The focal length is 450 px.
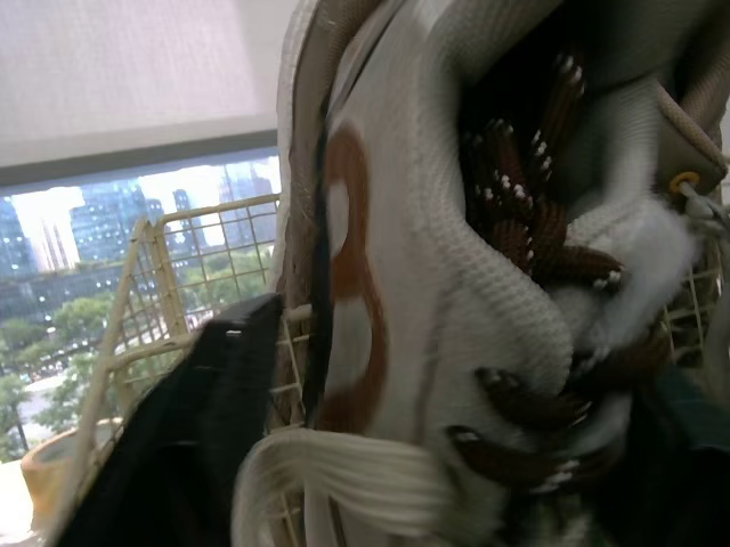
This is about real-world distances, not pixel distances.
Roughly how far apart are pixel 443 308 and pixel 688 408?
0.038 metres

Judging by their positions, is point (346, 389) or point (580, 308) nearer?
point (580, 308)

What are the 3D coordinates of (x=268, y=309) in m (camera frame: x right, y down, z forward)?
(-0.019, 0.008, 0.086)

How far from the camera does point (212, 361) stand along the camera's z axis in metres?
0.073

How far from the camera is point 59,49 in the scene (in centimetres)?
66.5

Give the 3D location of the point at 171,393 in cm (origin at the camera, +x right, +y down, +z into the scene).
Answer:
(-3.0, 1.9, 6.8)

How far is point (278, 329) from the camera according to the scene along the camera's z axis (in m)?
0.089

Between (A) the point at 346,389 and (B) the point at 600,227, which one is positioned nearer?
(B) the point at 600,227

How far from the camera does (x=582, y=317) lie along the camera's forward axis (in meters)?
0.065

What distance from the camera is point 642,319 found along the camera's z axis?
2.53 inches

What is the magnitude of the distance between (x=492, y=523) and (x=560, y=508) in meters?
0.010

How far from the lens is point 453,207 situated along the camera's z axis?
0.061 meters

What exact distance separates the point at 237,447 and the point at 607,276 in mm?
62

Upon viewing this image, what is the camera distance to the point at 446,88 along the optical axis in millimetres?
64

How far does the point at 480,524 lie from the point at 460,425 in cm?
1.7

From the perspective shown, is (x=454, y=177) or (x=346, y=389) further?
(x=346, y=389)

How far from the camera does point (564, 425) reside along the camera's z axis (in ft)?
0.204

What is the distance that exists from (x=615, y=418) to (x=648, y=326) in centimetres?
1.4

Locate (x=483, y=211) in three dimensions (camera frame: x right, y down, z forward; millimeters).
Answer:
(17, -9, 67)

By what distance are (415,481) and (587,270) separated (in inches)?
1.62

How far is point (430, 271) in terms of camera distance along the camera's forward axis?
6.3 centimetres
